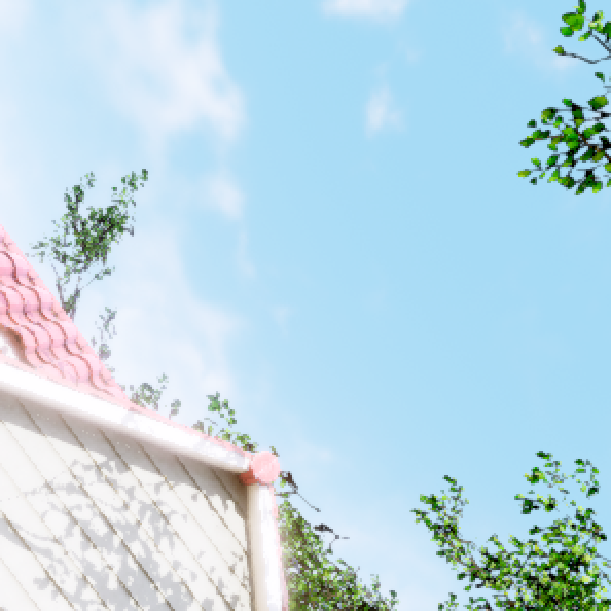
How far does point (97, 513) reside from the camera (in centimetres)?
583

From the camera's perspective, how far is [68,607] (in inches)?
210

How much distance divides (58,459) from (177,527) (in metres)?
1.38

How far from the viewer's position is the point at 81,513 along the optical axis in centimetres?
573

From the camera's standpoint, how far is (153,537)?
19.8 feet

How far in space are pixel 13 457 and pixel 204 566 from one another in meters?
2.19

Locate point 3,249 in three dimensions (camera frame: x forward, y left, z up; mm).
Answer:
(7608, 3648, 674)

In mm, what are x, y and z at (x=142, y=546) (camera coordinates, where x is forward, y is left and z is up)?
(5952, 1575, -2336)

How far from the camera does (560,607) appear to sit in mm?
17545

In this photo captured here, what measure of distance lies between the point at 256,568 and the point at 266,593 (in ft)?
0.97

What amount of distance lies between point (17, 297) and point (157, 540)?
10.0 feet

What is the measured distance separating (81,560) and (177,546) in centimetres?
101

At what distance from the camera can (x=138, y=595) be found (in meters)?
5.73

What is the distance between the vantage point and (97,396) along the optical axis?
6.36 metres

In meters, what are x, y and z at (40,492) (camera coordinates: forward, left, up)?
(5.59, 2.46, -1.72)

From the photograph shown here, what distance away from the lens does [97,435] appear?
20.1ft

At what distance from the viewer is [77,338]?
25.6ft
